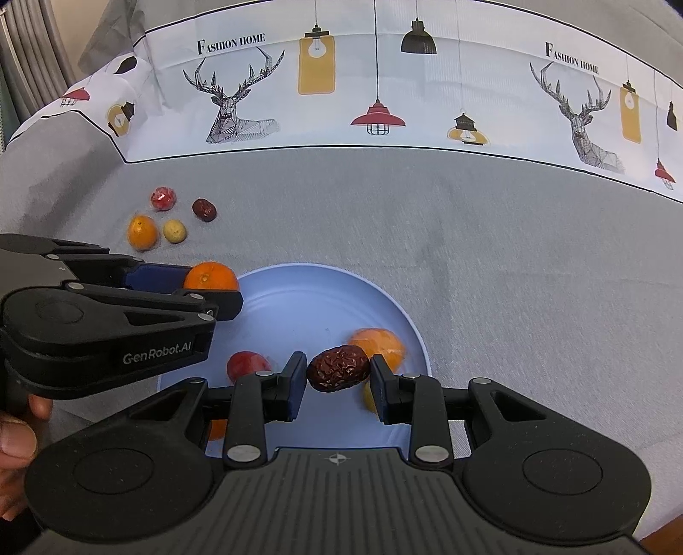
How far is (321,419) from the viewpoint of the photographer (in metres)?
0.213

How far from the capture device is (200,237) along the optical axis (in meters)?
0.331

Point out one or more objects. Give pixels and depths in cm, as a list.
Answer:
- wrinkled jujube [338,369]: 13.8 cm

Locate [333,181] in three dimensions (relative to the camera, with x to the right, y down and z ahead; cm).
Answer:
(-0.7, -12.6, 36.9)

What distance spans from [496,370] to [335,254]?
0.179m

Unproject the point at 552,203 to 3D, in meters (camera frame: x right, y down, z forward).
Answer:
(0.270, -0.105, 0.330)

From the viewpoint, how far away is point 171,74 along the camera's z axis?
440 millimetres

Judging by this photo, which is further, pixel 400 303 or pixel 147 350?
pixel 400 303

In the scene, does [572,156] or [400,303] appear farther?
[572,156]

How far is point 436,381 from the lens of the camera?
9.5 centimetres

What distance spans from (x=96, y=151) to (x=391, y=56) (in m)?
0.487

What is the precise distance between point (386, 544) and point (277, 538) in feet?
0.054

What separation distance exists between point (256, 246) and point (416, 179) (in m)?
0.202

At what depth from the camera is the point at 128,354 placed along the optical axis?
0.278 ft

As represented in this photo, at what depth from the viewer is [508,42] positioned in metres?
0.359

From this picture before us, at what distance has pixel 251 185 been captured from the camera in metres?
0.376

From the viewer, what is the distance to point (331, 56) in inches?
16.59

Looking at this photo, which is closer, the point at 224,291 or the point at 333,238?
the point at 224,291
